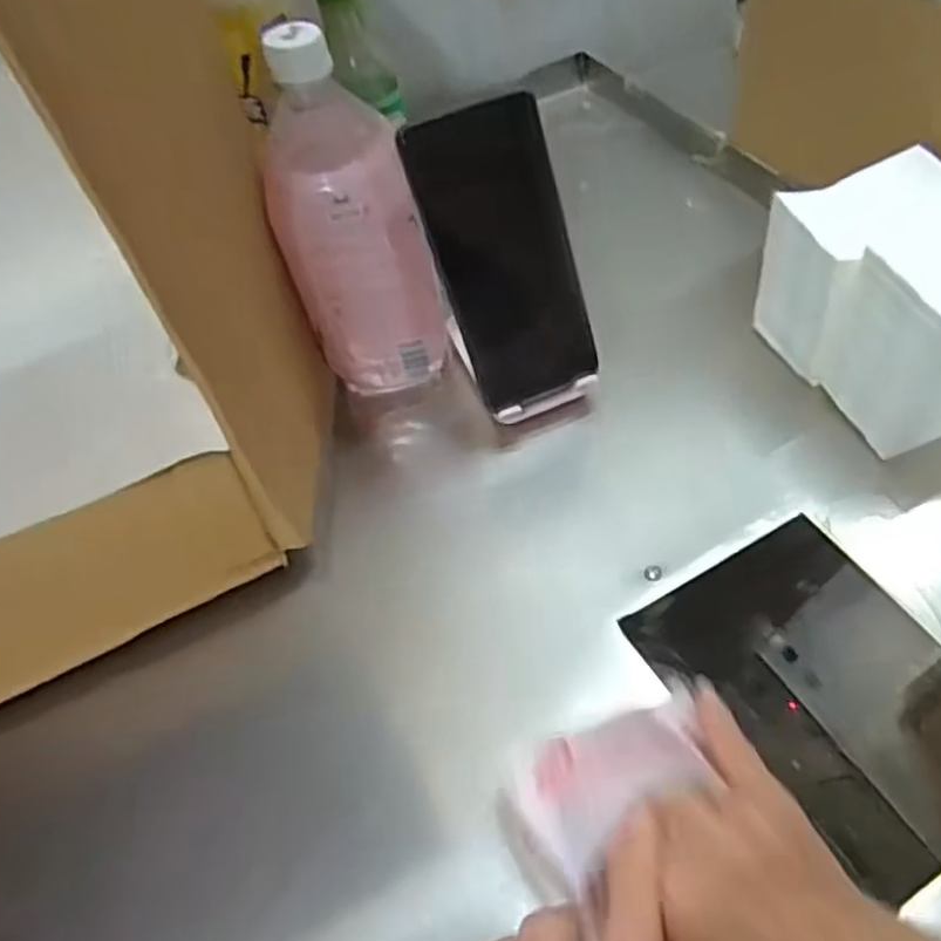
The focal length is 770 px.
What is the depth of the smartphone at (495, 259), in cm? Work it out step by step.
Opposite edges: (461, 107), (553, 411)
Physical span across the view ≈ 18.0 cm
Span in the image = √((553 - 461)² + (411 - 107)²) = 318 px
Distance = focal length × physical span / span in the image = 770 × 18.0 / 318 = 43.6 cm
